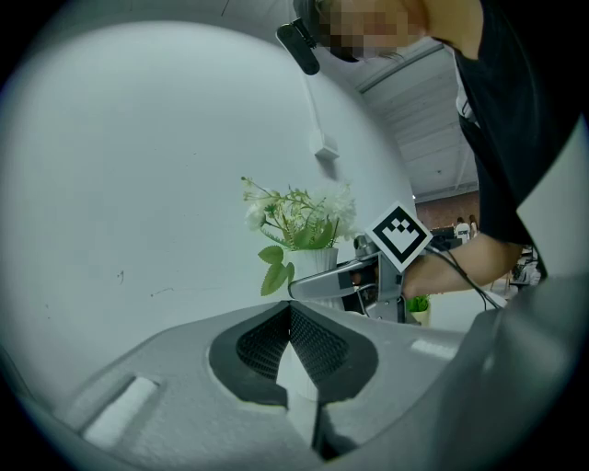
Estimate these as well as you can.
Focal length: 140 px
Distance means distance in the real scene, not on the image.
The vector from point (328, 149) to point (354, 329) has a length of 506mm.
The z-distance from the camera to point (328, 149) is 423mm.
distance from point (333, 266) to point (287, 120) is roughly 499mm
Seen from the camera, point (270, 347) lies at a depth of 79mm.
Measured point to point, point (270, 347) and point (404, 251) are 185mm apart.
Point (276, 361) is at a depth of 85mm.
